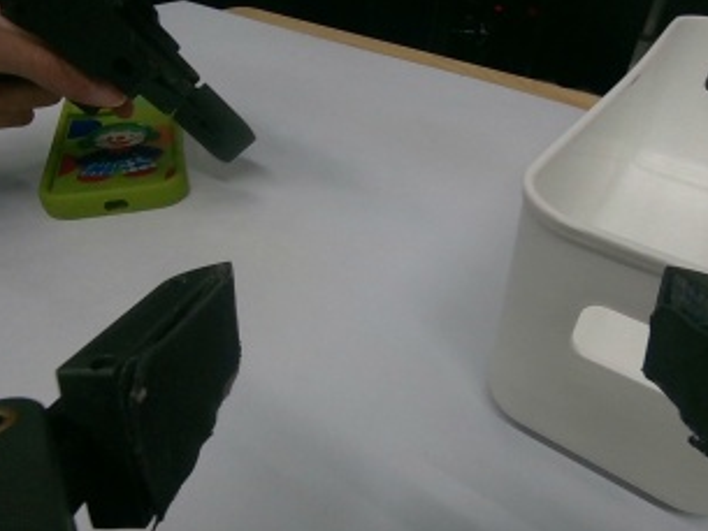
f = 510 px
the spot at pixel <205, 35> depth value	0.54 meters
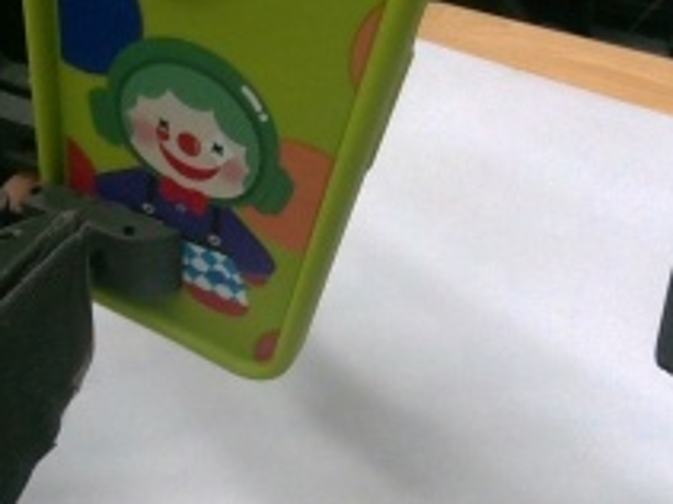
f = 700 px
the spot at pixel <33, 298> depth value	0.07 meters
